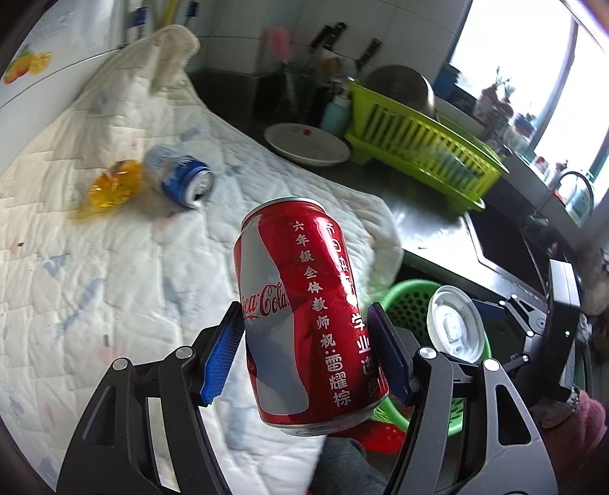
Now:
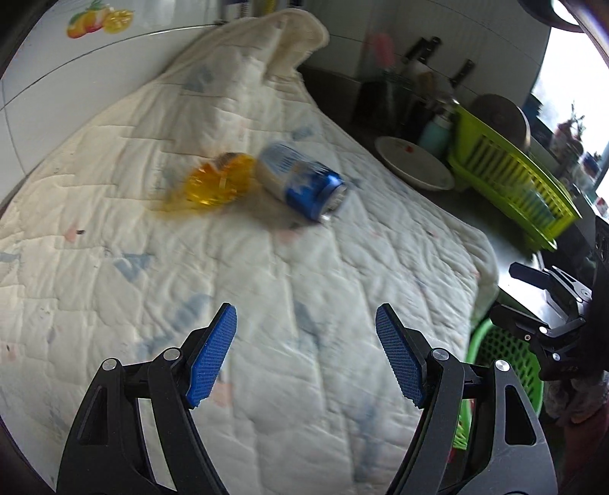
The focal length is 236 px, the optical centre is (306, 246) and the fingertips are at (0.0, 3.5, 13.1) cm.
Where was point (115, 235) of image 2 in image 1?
[43, 243]
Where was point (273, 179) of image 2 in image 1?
[152, 178]
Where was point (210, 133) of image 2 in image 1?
[106, 148]
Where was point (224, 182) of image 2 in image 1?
[116, 186]
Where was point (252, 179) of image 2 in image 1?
[142, 181]
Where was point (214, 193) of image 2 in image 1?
[111, 197]
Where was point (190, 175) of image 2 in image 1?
[92, 185]
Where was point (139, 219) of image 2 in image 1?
[60, 228]
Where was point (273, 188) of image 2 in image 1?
[154, 185]
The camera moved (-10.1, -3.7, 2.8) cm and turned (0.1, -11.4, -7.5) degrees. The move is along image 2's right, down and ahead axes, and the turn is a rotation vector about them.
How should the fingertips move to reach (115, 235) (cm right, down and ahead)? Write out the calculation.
Same point in image 1: (43, 243)
Lens distortion: too large to triangulate
Depth by eye ≈ 21.1 cm
Right of the camera ≈ -22.6 cm
Down from the camera ≈ -1.3 cm
Offset = (right, down, depth) − fingertips = (-22.6, -1.3, 21.1) − (0.0, 3.5, 13.1) = (-22.6, -4.8, 8.0) cm
Between the fingers? no
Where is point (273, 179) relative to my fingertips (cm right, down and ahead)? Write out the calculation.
Same point in image 1: (152, 178)
Lens distortion: too large to triangulate
Depth by eye ≈ 26.8 cm
Right of the camera ≈ -3.9 cm
Down from the camera ≈ -7.8 cm
Offset = (right, down, depth) − fingertips = (-3.9, -7.8, 26.8) − (0.0, 3.5, 13.1) = (-3.9, -11.3, 13.7) cm
Between the fingers? no
